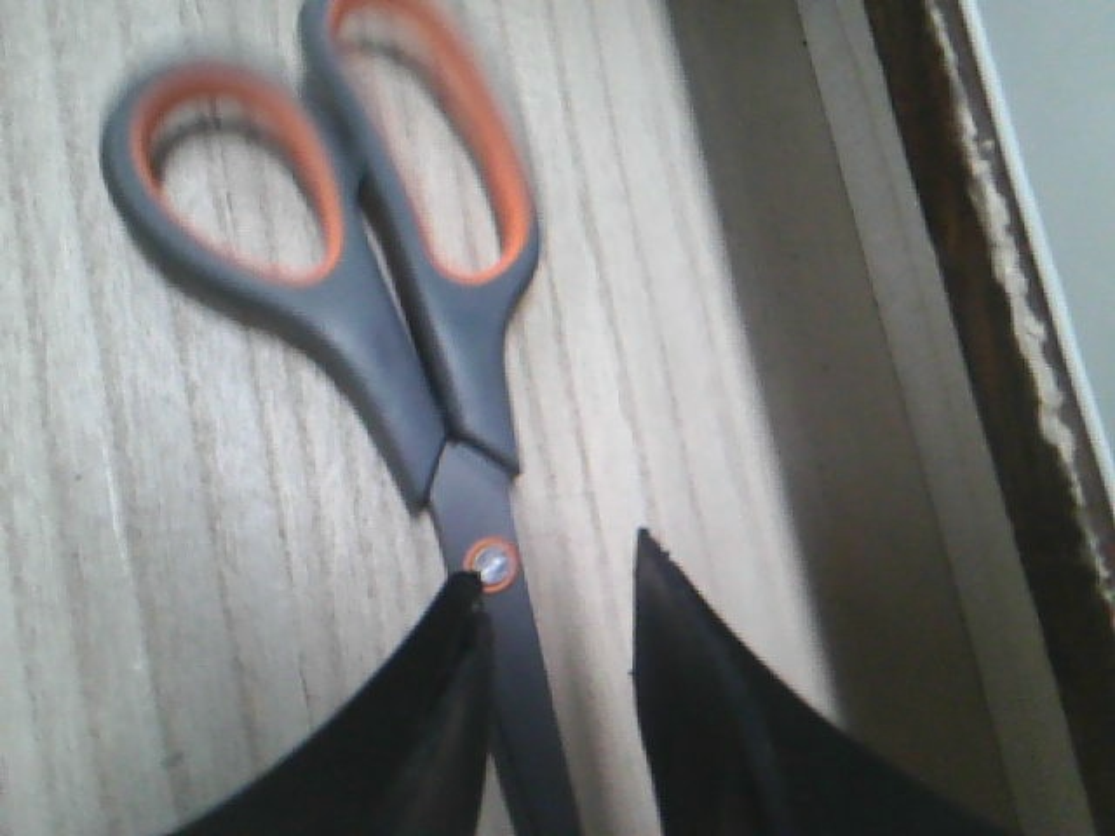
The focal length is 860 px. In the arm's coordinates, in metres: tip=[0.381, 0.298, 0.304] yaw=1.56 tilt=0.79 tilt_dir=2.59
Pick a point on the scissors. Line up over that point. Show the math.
Scissors: at (424, 378)
Spot straight below the gripper: (427, 645)
Gap right in the image ~ -0.003 m
Gap up in the image ~ 0.055 m
Image right, in the arm's axes = (cos(yaw), sin(yaw)) = (cos(1.56), sin(1.56)) = (0.011, 1.000)
Image up, in the arm's axes = (-sin(yaw), cos(yaw)) = (-1.000, 0.011)
Move = gap right * image right + gap up * image up = -0.003 * (0.011, 1.000) + 0.055 * (-1.000, 0.011) = (-0.055, -0.002) m
Target = tip + move = (0.381, 0.298) + (-0.055, -0.002) = (0.326, 0.296) m
Distance to move = sqrt((-0.055)**2 + (-0.002)**2) = 0.055 m
Already lined up (within 0.02 m)? 0.055 >= 0.02, so no
